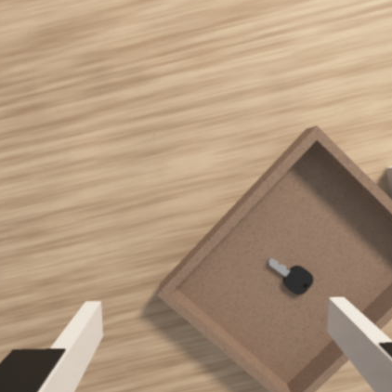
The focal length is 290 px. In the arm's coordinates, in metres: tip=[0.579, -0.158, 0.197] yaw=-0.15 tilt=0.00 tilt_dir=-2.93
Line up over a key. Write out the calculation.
Key: pixel (294, 277)
Where the gripper would land: (206, 248)
Gap right in the picture ≈ 0.073 m
Gap up in the picture ≈ -0.030 m
Picture right, in the arm's axes = (cos(yaw), sin(yaw)) = (cos(-0.15), sin(-0.15)) = (0.989, -0.149)
Picture up, in the arm's axes = (-sin(yaw), cos(yaw)) = (0.149, 0.989)
Move = gap right × picture right + gap up × picture up = 0.073 × (0.989, -0.149) + (-0.030) × (0.149, 0.989) = (0.068, -0.041) m
Target = tip + move = (0.579, -0.158) + (0.068, -0.041) = (0.647, -0.199) m
Length of the move = √(0.068² + (-0.041)²) = 0.079 m
Lined up already (within 0.02 m)? 0.079 ≥ 0.02, so no
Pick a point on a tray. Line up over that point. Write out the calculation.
Tray: pixel (316, 237)
Where the gripper would land: (206, 248)
Gap right in the picture ≈ 0.093 m
Gap up in the picture ≈ 0.003 m
Picture right, in the arm's axes = (cos(yaw), sin(yaw)) = (cos(-0.15), sin(-0.15)) = (0.989, -0.149)
Picture up, in the arm's axes = (-sin(yaw), cos(yaw)) = (0.149, 0.989)
Move = gap right × picture right + gap up × picture up = 0.093 × (0.989, -0.149) + 0.003 × (0.149, 0.989) = (0.092, -0.011) m
Target = tip + move = (0.579, -0.158) + (0.092, -0.011) = (0.671, -0.169) m
Length of the move = √(0.092² + (-0.011)²) = 0.093 m
Lined up already (within 0.02 m)? 0.093 ≥ 0.02, so no
